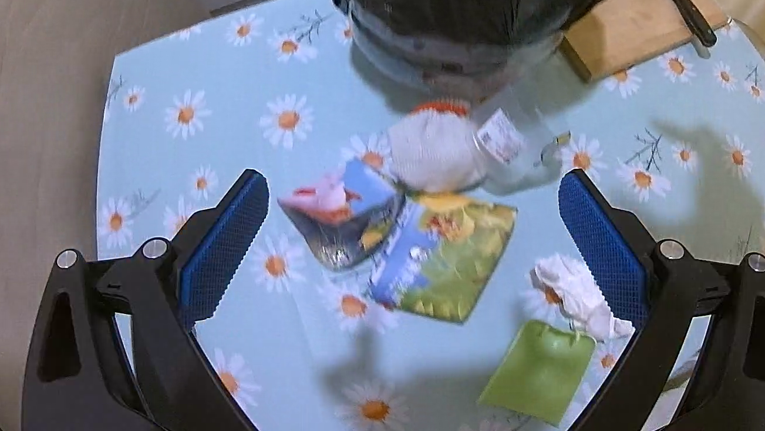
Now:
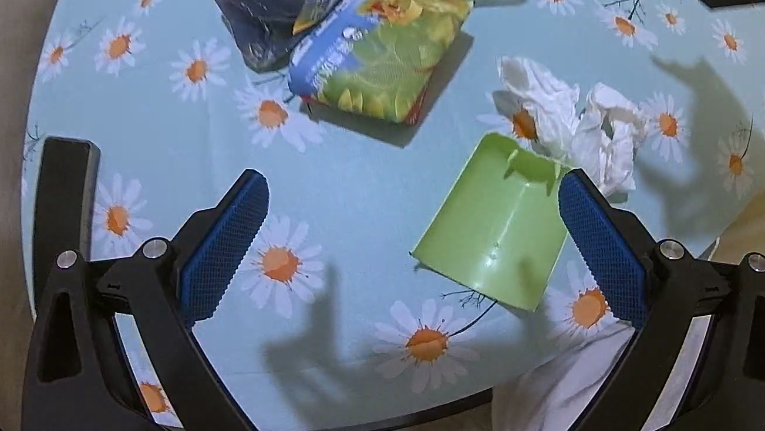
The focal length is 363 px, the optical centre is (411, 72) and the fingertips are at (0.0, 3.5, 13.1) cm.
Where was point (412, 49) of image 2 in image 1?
[469, 265]
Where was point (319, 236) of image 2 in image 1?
[403, 390]
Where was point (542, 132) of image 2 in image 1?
[567, 307]
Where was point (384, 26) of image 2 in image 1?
[444, 244]
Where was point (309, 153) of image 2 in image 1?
[389, 334]
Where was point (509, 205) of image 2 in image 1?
[544, 357]
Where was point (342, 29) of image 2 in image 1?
[409, 248]
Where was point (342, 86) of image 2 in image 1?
[416, 298]
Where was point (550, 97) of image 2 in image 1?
[575, 279]
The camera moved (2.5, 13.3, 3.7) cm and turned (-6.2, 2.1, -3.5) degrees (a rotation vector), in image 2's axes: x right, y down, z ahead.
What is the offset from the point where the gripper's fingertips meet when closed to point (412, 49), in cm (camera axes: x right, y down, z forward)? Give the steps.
Same point in image 1: (469, 265)
Lens distortion: too large to triangulate
Depth ~ 21.8 cm
Right of the camera = (x - centre x) * depth / focal length = (412 - 411) * 21.8 / 363 = 0.1 cm
Down from the camera = (y - centre y) * depth / focal length = (49 - 72) * 21.8 / 363 = -1.4 cm
Offset = (right, down, depth) - fingertips = (0.1, -1.4, 21.8) - (0.0, 3.5, 13.1) = (0.1, -4.9, 8.7) cm
Would the fingertips close on that exact spot? no
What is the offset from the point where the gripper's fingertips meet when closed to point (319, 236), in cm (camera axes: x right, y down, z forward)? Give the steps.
Same point in image 1: (403, 390)
Lens distortion: too large to triangulate
Depth ~ 19.3 cm
Right of the camera ~ -5.4 cm
Down from the camera ~ 9.7 cm
Offset = (right, down, depth) - fingertips = (-5.4, 9.7, 19.3) - (0.0, 3.5, 13.1) = (-5.4, 6.2, 6.2) cm
Would the fingertips close on that exact spot? no
